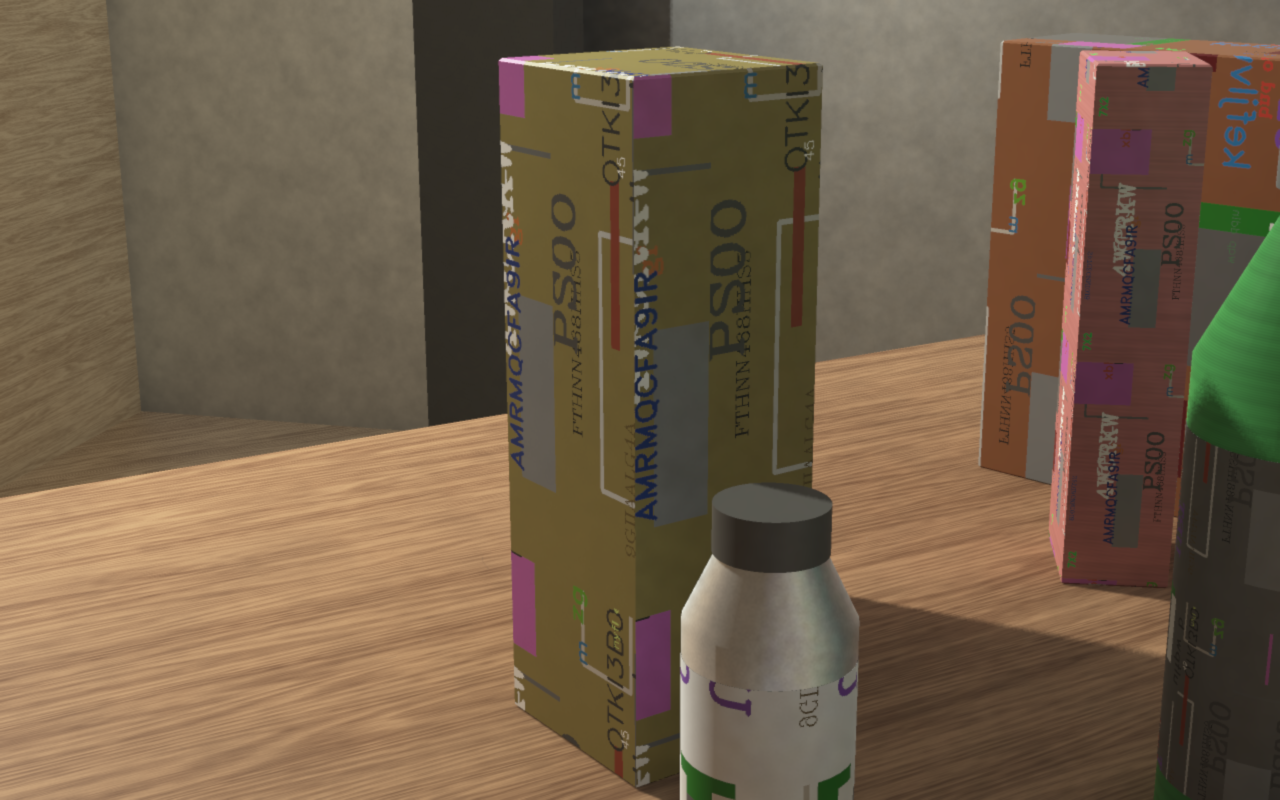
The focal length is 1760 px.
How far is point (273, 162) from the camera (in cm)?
367.4
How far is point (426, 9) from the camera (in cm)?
330.5
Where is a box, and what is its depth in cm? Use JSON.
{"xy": [646, 358], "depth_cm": 47.0}
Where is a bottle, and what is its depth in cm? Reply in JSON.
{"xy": [769, 655], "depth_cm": 42.6}
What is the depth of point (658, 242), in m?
0.464
